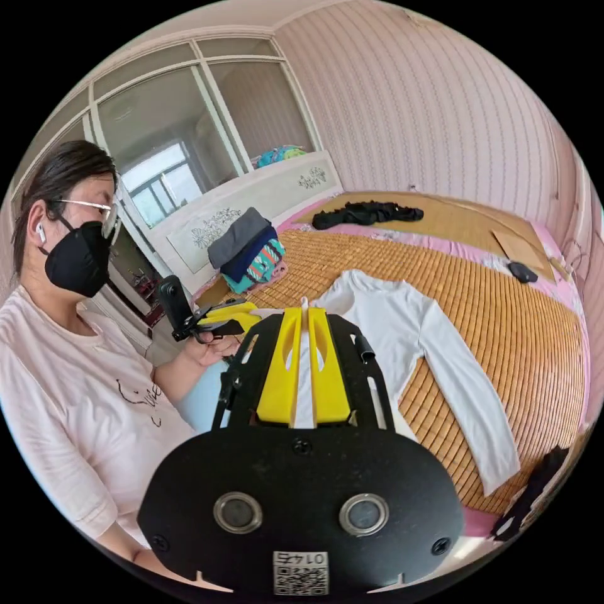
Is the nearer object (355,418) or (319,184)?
(355,418)

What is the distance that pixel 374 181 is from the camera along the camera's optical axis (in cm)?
152.7

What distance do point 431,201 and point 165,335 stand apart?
3.929 meters

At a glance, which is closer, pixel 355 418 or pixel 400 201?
pixel 355 418

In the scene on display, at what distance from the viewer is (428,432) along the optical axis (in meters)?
0.305

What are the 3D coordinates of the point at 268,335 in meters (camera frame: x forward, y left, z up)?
(0.093, 0.017, -0.015)

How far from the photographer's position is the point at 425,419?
12.98 inches

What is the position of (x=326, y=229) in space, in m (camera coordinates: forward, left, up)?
(1.189, -0.183, 0.549)

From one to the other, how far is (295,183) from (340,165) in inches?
26.56

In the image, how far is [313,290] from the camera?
0.801 metres

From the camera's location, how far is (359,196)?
152.6 centimetres

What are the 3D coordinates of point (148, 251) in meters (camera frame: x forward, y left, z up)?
(1.031, 1.172, 0.425)

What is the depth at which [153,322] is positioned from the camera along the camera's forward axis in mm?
2776

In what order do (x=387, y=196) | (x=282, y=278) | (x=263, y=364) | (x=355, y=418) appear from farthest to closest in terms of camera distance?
(x=387, y=196) > (x=282, y=278) > (x=263, y=364) > (x=355, y=418)

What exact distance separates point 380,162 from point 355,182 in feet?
1.349

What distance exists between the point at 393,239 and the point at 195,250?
1.373m

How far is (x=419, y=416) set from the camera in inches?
13.44

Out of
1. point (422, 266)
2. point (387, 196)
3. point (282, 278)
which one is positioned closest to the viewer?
point (422, 266)

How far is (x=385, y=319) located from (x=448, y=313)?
0.238 meters

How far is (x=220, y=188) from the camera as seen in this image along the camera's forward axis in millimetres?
1123

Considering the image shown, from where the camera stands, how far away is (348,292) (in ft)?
2.362

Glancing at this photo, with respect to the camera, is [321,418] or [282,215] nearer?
[321,418]

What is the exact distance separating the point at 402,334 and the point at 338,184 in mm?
1961
